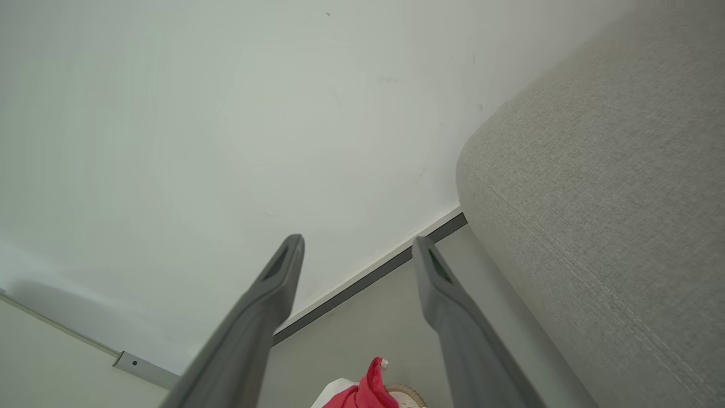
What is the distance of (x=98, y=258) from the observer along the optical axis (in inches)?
29.66

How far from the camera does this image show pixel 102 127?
22.46 inches

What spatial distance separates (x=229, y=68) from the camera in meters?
0.54

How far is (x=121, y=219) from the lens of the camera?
27.32 inches

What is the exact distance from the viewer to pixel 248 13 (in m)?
0.49

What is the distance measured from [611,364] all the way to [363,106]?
0.58 m

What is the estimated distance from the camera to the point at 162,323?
0.92m

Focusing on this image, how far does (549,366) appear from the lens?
449 mm

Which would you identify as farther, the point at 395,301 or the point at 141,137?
the point at 395,301

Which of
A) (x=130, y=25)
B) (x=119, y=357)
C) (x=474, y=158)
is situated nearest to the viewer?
(x=474, y=158)

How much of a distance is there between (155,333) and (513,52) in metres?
1.34

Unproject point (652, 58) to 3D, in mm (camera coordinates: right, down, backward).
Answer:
(270, -158, -232)

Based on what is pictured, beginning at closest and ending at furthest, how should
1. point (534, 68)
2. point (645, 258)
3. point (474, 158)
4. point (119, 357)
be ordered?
point (645, 258), point (474, 158), point (534, 68), point (119, 357)

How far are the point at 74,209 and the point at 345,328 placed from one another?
0.79 metres

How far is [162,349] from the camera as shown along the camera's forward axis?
98.9 centimetres

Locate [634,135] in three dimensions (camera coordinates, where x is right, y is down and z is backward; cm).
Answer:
(21.9, -7.4, -20.8)

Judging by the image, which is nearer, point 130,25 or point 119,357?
point 130,25

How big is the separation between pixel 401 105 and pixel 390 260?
435mm

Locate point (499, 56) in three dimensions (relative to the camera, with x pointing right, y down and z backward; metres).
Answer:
(0.291, -0.362, -0.565)

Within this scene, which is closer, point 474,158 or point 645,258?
point 645,258

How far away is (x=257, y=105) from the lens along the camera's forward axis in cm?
58.1

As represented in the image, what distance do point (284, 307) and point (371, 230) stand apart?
2.280 ft

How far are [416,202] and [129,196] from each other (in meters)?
0.73
